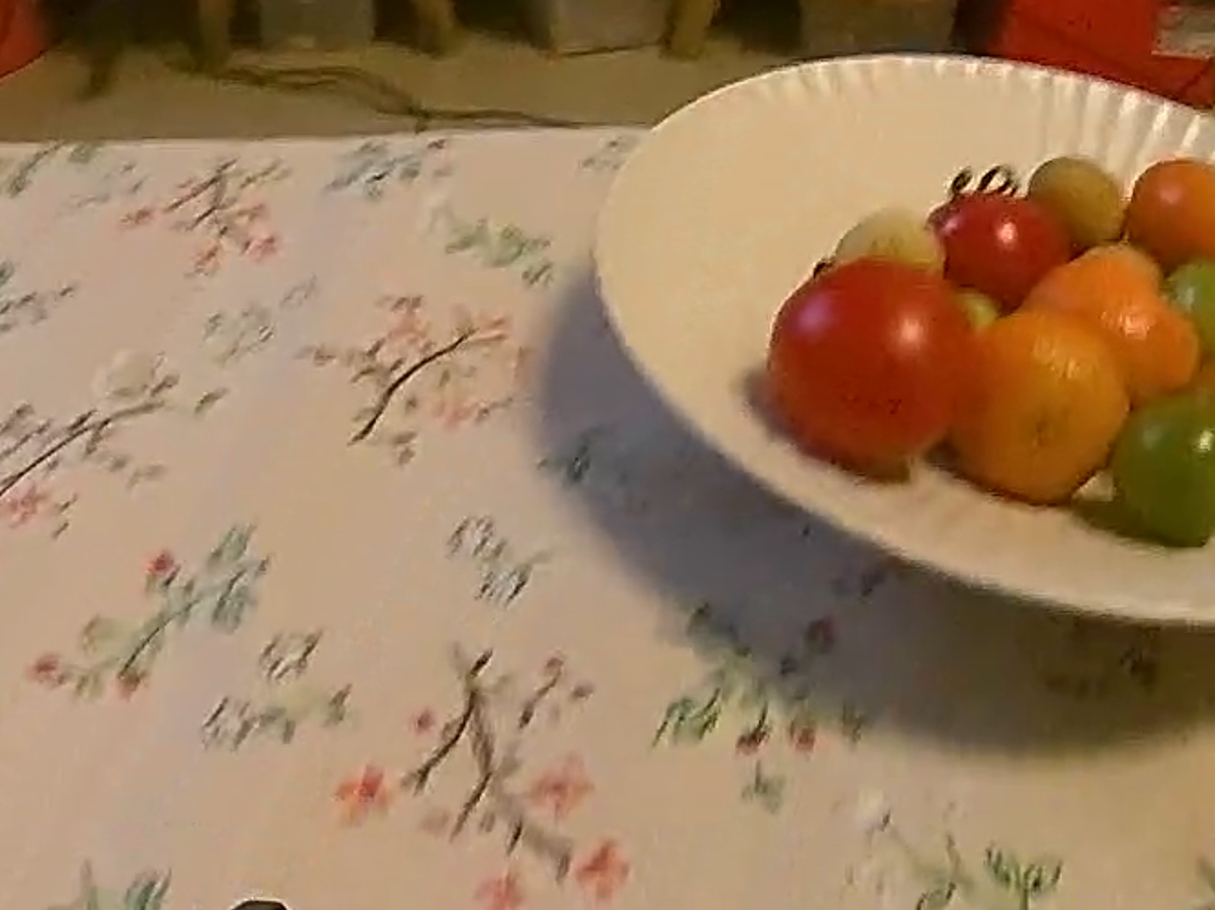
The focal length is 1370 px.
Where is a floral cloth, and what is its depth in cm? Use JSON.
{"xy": [101, 544], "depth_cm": 26.4}
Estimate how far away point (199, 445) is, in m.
0.285
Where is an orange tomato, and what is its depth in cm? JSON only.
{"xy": [1042, 413], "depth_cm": 25.3}
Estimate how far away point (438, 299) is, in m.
0.324
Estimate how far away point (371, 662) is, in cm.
25.0
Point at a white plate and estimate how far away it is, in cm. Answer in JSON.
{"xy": [728, 206], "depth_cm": 30.9}
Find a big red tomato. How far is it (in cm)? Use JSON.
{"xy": [871, 347], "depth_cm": 23.7}
